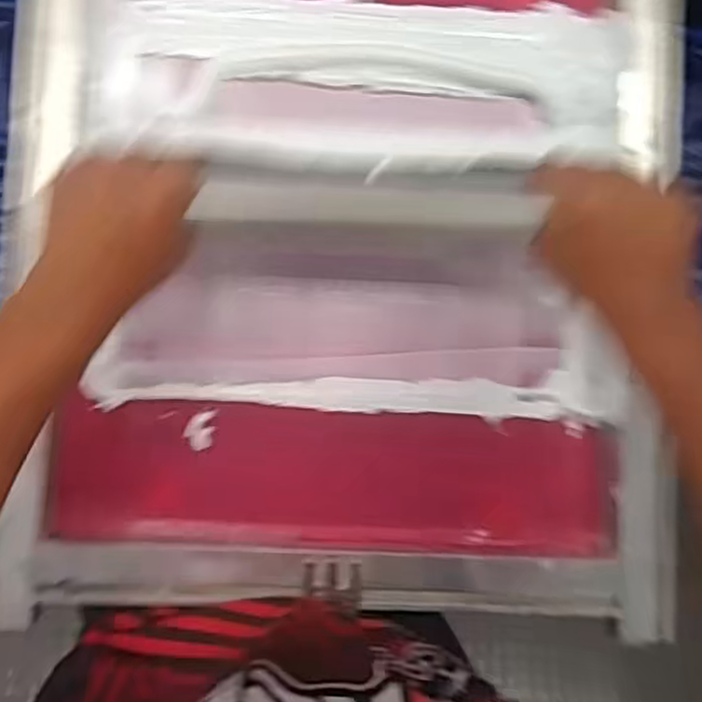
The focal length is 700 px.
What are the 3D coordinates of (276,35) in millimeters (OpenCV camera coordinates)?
(-57, -242, 498)

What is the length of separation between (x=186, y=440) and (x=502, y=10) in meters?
0.405

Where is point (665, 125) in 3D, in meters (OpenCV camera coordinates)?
(0.232, -0.170, 0.510)

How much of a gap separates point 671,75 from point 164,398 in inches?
17.57

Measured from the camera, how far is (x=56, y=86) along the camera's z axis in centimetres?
46.3

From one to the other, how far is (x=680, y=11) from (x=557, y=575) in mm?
422

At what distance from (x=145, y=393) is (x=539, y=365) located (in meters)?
0.295

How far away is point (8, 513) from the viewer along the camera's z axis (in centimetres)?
49.6

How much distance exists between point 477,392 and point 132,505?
0.869 feet

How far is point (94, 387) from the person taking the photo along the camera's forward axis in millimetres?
512

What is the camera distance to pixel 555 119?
0.516 m

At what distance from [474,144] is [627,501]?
28.2cm

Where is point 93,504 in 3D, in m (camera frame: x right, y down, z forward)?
(-0.183, 0.104, 0.510)

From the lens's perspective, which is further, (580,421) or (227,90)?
(580,421)

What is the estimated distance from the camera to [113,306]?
0.373 metres

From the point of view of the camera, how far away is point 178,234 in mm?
393

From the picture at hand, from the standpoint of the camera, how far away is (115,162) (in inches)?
14.42

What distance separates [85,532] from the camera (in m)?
0.507

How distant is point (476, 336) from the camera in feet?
1.786

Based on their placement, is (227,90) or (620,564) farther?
(620,564)
